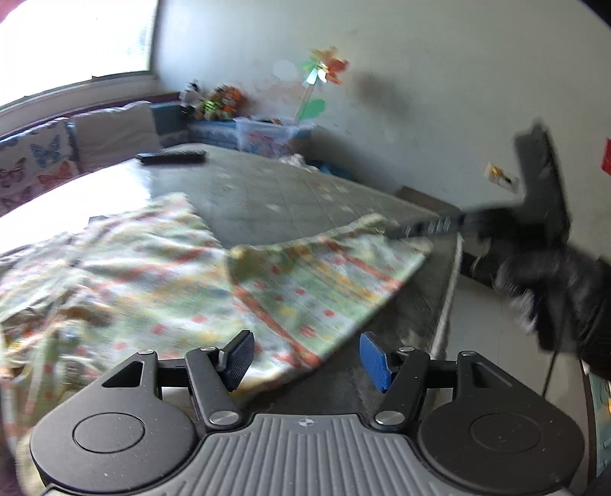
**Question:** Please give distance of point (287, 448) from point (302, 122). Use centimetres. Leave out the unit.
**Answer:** 168.6

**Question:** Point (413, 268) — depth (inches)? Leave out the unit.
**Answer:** 12.0

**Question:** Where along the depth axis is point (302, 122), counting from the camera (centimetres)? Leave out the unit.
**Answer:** 148.9

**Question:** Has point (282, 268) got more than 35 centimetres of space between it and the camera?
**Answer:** no

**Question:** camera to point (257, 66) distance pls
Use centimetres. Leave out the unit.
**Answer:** 158.8

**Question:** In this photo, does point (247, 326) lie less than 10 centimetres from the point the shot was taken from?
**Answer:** no

